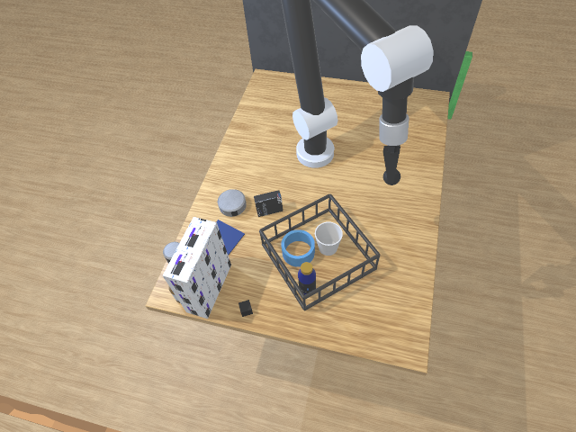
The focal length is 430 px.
measured depth of the can @ (x=231, y=202) (m) = 1.31
the box @ (x=268, y=203) camera depth (m) = 1.28
the surface at (x=390, y=257) distance to camera (m) = 1.22
the surface at (x=400, y=90)-the surface at (x=352, y=256) closer to camera = surface at (x=400, y=90)
proximity winner the cup @ (x=328, y=237) vs the surface at (x=285, y=143) = cup @ (x=328, y=237)
the surface at (x=249, y=173) depth estimate (m) = 1.42
the surface at (x=273, y=204) range from camera (m) = 1.29
camera range to the surface at (x=226, y=273) (m) = 1.21
